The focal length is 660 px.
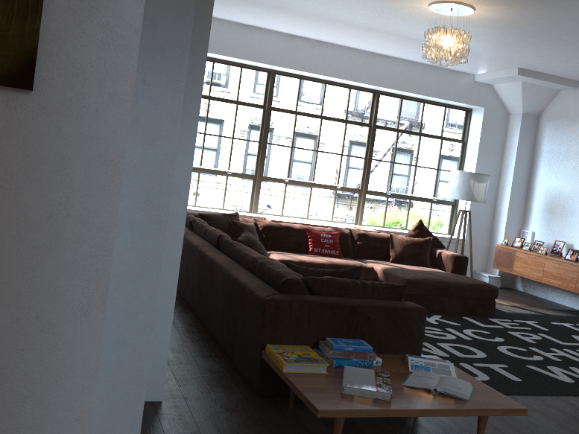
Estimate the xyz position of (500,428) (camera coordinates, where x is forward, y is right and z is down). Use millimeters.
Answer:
(3632, 1169, 1173)

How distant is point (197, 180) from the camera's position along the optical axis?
863 centimetres

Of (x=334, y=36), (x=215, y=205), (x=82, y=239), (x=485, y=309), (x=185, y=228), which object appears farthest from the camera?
(x=215, y=205)

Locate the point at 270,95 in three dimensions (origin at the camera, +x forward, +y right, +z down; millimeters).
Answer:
(8733, -244, -1607)

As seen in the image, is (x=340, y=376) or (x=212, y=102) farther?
(x=212, y=102)

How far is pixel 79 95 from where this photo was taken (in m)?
1.33

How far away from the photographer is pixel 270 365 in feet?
11.3

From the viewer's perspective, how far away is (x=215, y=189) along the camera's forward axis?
8720mm

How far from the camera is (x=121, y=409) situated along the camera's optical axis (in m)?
2.71

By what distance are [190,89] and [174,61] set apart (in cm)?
68

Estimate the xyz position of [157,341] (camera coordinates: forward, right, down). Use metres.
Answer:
(3.39, -0.66, 0.63)

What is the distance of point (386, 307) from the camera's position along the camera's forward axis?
3861mm

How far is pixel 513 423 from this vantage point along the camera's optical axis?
3.73 m

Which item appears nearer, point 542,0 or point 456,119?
point 542,0

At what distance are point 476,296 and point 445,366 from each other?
11.3 ft

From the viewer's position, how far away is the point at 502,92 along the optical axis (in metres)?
9.35

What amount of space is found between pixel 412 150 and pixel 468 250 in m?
1.70

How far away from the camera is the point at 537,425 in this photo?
3754 mm

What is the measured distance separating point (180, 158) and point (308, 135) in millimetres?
5796

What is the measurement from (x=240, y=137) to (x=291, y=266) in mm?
4623

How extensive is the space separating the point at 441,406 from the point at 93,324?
6.87 ft

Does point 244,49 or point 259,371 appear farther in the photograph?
point 244,49

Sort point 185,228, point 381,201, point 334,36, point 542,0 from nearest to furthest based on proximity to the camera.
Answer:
point 542,0
point 185,228
point 334,36
point 381,201
